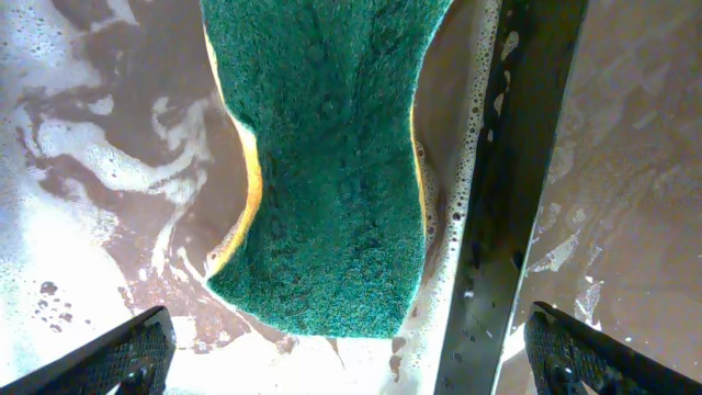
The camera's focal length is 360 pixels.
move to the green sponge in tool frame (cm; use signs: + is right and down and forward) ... (-0.9, -6.4, 2.5)
